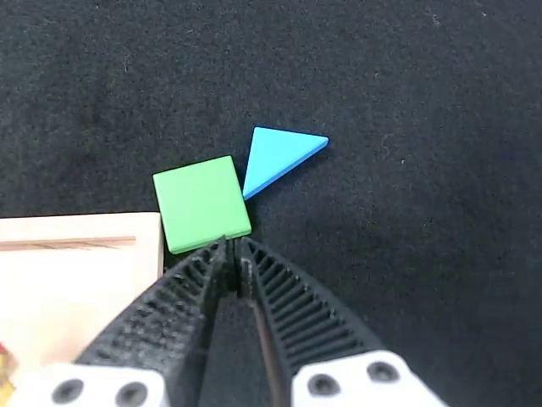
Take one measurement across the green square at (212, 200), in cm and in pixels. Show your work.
Actual size ≈ 3.5 cm
Edges: (162, 215), (241, 193)
Size in the image = √((241 - 162)² + (215 - 193)²) = 82 px
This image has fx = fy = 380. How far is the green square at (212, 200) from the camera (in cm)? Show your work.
Distance = focal length · actual size / size in the image = 380 · 3.5 / 82 = 16.2 cm
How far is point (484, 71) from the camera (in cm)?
19.8
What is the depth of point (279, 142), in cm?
17.5
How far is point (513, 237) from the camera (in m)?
0.172
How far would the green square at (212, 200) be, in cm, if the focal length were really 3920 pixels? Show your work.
Distance = focal length · actual size / size in the image = 3920 · 3.5 / 82 = 167.3 cm
